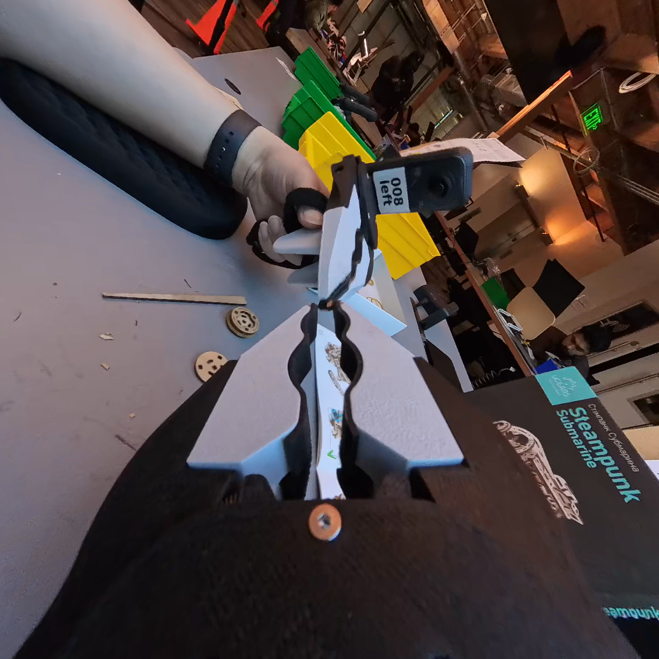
Query: How far away from the viewer does the point at [318, 385] sit?
A) 108 centimetres
B) 219 centimetres
C) 53 centimetres
D) 26 centimetres
Result: D)
Query: Q: distance between the point at [187, 378] and the point at [16, 584]?
A) 1 centimetre
B) 5 centimetres
C) 10 centimetres
D) 2 centimetres
Result: C)
Query: I want to know how far the point at [319, 450] is from the camera.
A) 22 centimetres
B) 40 centimetres
Result: A)
Query: Where along the depth axis is the point at [547, 45], counting from the camera?
A) 350 centimetres
B) 719 centimetres
Result: A)
Query: Seen from the camera, which is farther off, the point at [16, 584] or the point at [87, 31]?
A) the point at [16, 584]
B) the point at [87, 31]
Result: B)
